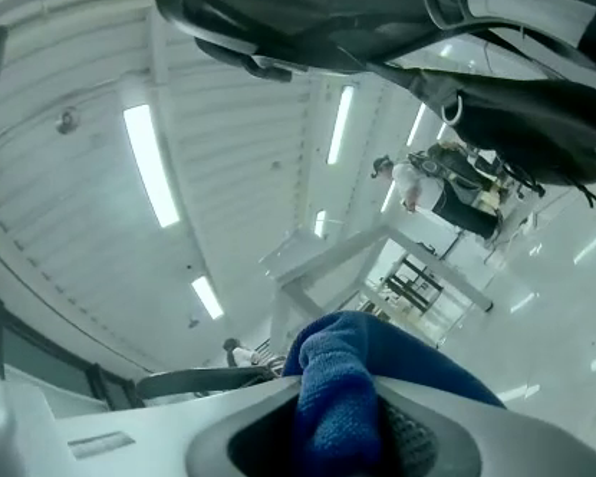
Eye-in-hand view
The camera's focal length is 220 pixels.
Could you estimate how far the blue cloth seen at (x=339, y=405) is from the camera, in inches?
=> 2.5 inches
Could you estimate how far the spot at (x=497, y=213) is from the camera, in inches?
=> 67.9 inches
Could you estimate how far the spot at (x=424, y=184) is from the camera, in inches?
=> 77.6 inches
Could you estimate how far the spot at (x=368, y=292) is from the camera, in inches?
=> 54.3 inches
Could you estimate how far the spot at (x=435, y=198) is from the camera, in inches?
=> 76.3 inches
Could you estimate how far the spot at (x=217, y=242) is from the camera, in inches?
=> 128.0 inches
